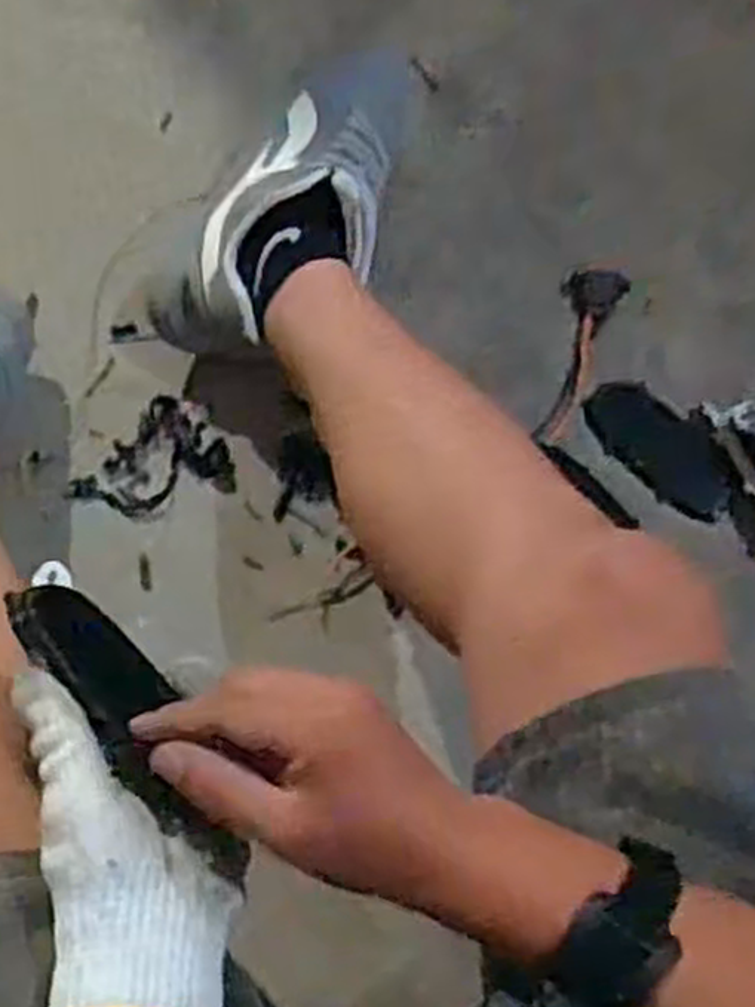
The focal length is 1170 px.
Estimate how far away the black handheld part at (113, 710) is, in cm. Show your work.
Opposite edges: (24, 586), (244, 884)
Actual size ≈ 16.6 cm
Size in pixels = √((244 − 24)² + (884 − 586)²) = 370 px
Depth = focal length × actual size ÷ size in pixels = 1170 × 16.6 ÷ 370 = 52.5 cm
